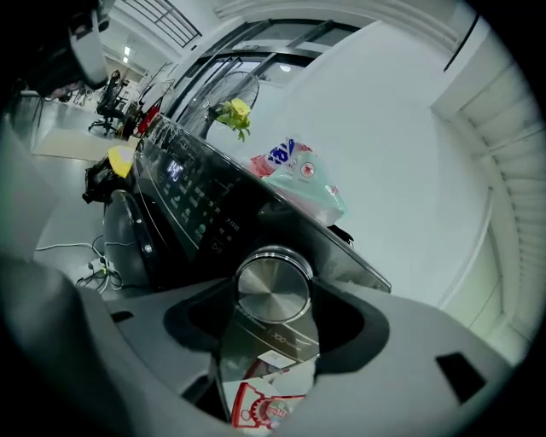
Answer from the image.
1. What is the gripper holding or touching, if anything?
Its dark-tipped fingers are on either side of a round metal knob and seem to be gripping it.
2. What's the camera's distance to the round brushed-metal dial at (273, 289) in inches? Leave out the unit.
4
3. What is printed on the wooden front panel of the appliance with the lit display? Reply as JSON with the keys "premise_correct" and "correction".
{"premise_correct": false, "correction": "The appliance's front panel is glossy black, not wooden; it has a lit display and small pale markings."}
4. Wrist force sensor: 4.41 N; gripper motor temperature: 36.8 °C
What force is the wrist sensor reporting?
4.41 N
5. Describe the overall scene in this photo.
A wide fisheye view shows a black appliance with a control panel, tilted in the frame, with plastic packaging and something yellow and green on top of it. Pale gripper parts fill the lower edge of the view. Behind is a bright indoor space with white walls, large windows, an office chair and cables on the floor.
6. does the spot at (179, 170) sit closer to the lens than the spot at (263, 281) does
No
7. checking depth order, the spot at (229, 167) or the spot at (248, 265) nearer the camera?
spot at (248, 265)
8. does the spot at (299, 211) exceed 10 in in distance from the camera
No
